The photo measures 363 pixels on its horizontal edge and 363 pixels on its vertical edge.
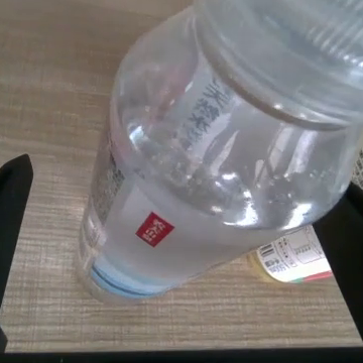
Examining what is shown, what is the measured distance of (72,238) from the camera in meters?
0.201

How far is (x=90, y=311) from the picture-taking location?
18.8 centimetres

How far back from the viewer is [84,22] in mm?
280

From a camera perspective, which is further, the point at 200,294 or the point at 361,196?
the point at 200,294

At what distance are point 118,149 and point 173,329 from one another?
0.165 metres

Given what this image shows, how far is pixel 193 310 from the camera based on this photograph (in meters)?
0.211

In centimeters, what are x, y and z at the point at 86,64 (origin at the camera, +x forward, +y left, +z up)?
(26.3, 7.8, 9.7)

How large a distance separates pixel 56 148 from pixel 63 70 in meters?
0.073

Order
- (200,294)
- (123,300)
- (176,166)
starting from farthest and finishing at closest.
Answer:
(200,294) → (123,300) → (176,166)

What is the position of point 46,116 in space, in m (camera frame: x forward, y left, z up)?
(0.231, 0.098, 0.048)

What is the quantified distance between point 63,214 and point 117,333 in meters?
0.080

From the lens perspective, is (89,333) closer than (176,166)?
No

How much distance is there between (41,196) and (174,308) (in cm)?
11.1

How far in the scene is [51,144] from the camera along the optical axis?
223 millimetres

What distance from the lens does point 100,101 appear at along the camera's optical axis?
9.96 inches

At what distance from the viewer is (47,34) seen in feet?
0.857

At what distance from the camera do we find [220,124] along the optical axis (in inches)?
2.25
